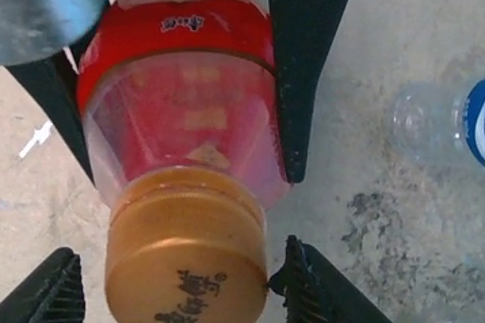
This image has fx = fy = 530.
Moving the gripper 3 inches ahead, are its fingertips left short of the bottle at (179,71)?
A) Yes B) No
B
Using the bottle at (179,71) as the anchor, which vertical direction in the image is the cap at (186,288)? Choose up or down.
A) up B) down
B
